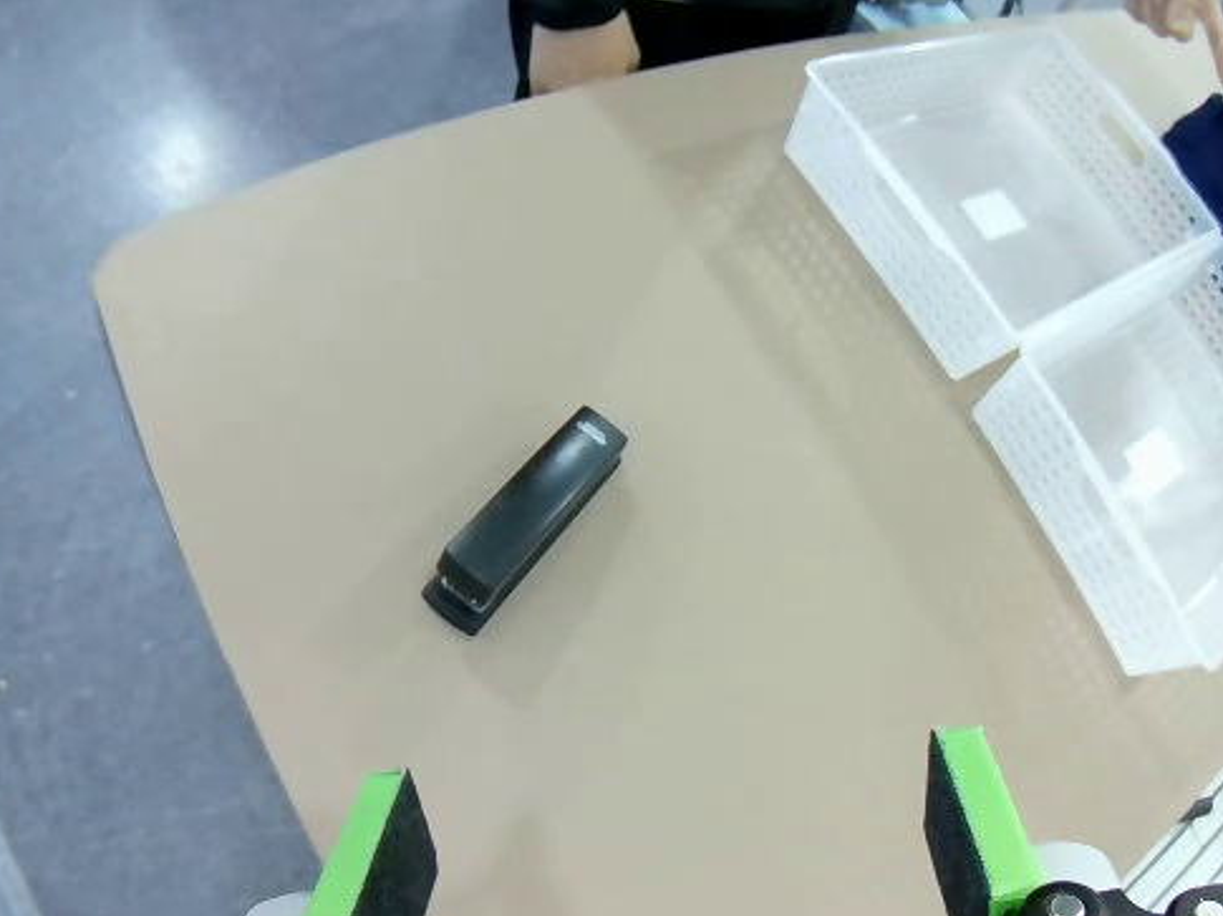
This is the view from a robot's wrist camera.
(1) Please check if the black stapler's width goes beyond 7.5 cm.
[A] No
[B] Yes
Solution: A
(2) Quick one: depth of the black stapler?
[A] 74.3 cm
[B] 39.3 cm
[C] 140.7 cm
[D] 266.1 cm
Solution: B
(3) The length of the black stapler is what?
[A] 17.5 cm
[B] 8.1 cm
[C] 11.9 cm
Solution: C
